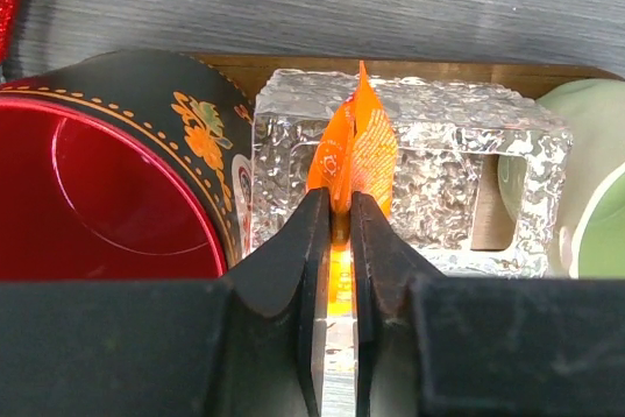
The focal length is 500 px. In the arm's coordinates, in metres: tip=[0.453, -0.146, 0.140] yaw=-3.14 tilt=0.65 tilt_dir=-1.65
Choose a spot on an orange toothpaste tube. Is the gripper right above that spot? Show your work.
Orange toothpaste tube: at (356, 145)
Going straight down, the gripper lands at: (324, 122)
Error right in the image: about 0.006 m
Error up in the image: about 0.019 m (measured parallel to the ground, though from here the point appears below the landing spot)
Image right, in the arm's axes = (cos(yaw), sin(yaw)) = (cos(-3.14), sin(-3.14)) = (-1.000, -0.002)
Image up, in the arm's axes = (-sin(yaw), cos(yaw)) = (0.002, -1.000)
Move = error right * image right + error up * image up = 0.006 * (-1.000, -0.002) + 0.019 * (0.002, -1.000) = (-0.006, -0.019) m
New position = tip + move = (0.453, -0.146) + (-0.006, -0.019) = (0.447, -0.165) m
Distance to move = sqrt((-0.006)^2 + (-0.019)^2) = 0.01992 m
Lined up (within 0.02 m)? 0.01992 < 0.02, so yes
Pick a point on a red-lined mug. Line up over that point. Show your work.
Red-lined mug: at (27, 197)
Going straight down, the gripper lands at: (324, 122)
Error right in the image: about -0.124 m
Error up in the image: about -0.018 m
Image right, in the arm's axes = (cos(yaw), sin(yaw)) = (cos(-3.14), sin(-3.14)) = (-1.000, -0.002)
Image up, in the arm's axes = (-sin(yaw), cos(yaw)) = (0.002, -1.000)
Move = error right * image right + error up * image up = -0.124 * (-1.000, -0.002) + (-0.018) * (0.002, -1.000) = (0.124, 0.018) m
New position = tip + move = (0.453, -0.146) + (0.124, 0.018) = (0.577, -0.128) m
Distance to move = sqrt(0.124^2 + 0.018^2) = 0.125 m
Lined up before moving (within 0.02 m)? 0.125 >= 0.02, so no
